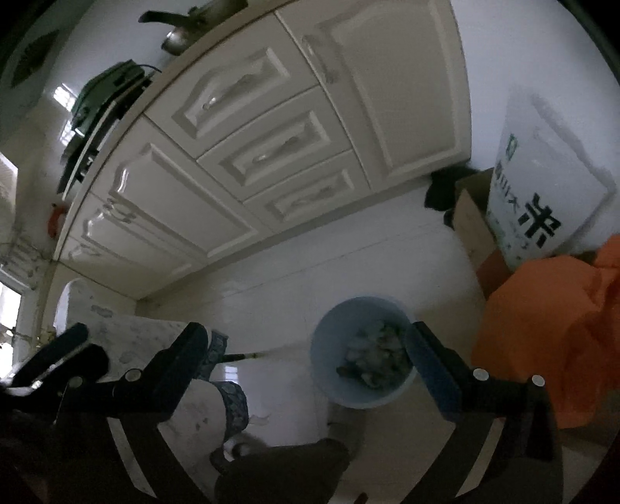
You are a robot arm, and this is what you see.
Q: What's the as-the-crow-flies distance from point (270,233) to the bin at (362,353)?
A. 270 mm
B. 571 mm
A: B
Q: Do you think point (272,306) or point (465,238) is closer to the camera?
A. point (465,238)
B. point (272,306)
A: A
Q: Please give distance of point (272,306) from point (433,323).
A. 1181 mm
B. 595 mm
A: B
